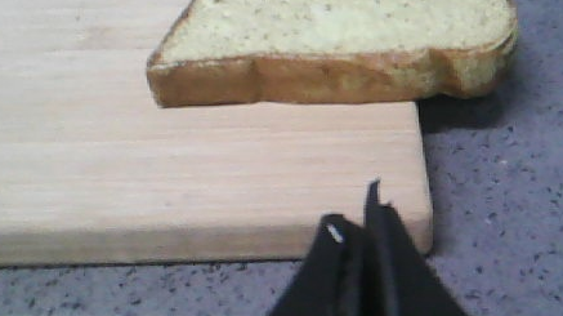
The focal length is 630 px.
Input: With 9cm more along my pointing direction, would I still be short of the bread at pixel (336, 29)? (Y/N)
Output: Y
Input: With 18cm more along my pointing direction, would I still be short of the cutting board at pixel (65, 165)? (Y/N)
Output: N
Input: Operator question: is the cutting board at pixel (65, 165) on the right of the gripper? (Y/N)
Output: N
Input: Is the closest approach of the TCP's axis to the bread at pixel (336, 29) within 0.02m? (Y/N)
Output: Y
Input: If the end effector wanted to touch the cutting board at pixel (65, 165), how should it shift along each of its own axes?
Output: 9.9cm to the left / 3.0cm down / 9.3cm forward
